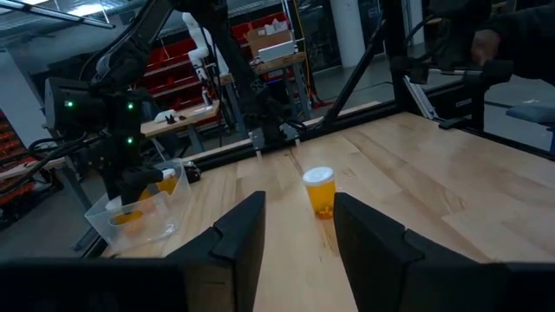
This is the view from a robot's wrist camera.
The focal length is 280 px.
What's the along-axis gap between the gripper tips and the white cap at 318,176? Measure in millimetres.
271 millimetres
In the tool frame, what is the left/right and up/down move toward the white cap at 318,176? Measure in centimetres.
4.4 centimetres right / 10.5 centimetres down
